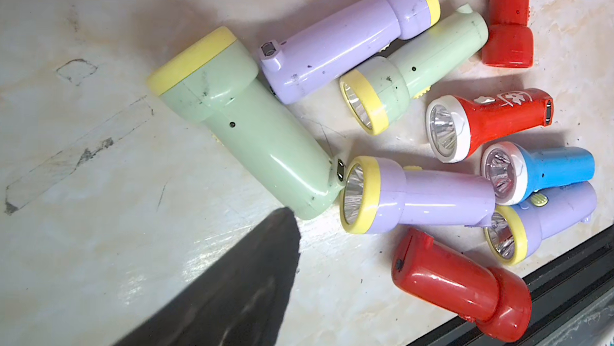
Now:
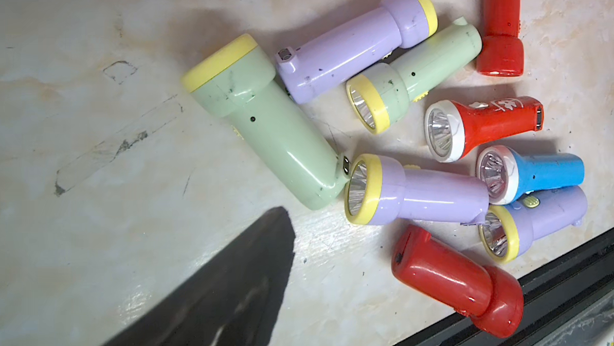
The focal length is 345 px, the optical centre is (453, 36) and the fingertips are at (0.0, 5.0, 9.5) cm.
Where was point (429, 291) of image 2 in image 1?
[432, 299]
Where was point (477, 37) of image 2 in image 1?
[484, 26]
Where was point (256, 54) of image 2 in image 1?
[235, 50]
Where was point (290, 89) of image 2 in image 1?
[275, 89]
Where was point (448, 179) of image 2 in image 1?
[452, 180]
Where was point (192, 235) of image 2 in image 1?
[170, 250]
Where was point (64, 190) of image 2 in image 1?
[17, 208]
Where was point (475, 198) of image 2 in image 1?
[481, 199]
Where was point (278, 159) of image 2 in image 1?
[263, 167]
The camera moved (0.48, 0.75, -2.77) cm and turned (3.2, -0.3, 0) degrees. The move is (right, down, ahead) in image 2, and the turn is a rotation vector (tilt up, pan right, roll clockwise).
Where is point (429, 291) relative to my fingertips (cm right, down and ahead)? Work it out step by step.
In image 1: (432, 299)
Lens distortion: small
With the camera's turn undone = (432, 299) rotated by (-3.2, 0.3, 0) degrees = (433, 331)
Parallax in y = 331 - 291 = 40 px
Pixels from centre = 331 - 36 = 295 px
Depth = (focal length * move down - pixels from centre * move ahead) / parallax = (345 * 0.75 - 295 * (-2.77)) / 40 = (258.75 - (-817.15)) / 40 = 1075.9 / 40 = 26.9 cm
Right of the camera ≈ -1.9 cm
Down from the camera ≈ 18.7 cm
From the fingertips = (right, down, depth) - fingertips = (-1.9, 18.7, 26.9) - (0.0, 5.0, 9.5) = (-1.9, 13.7, 17.4) cm
Between the fingers? no
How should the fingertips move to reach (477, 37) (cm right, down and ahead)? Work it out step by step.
In image 1: (484, 26)
Lens distortion: small
With the camera's turn undone = (484, 26) rotated by (-3.2, 0.3, 0) degrees = (486, 45)
Parallax in x = 486 - 477 = 9 px, too small to triangulate
Depth by eye ≈ 31.3 cm
Right of the camera = (x - centre x) * depth / focal length = (477 - 453) * 31.3 / 345 = 2.2 cm
Down from the camera = (y - centre y) * depth / focal length = (37 - 36) * 31.3 / 345 = 0.1 cm
From the fingertips = (right, down, depth) - fingertips = (2.2, 0.1, 31.3) - (0.0, 5.0, 9.5) = (2.2, -4.9, 21.8) cm
Between the fingers? no
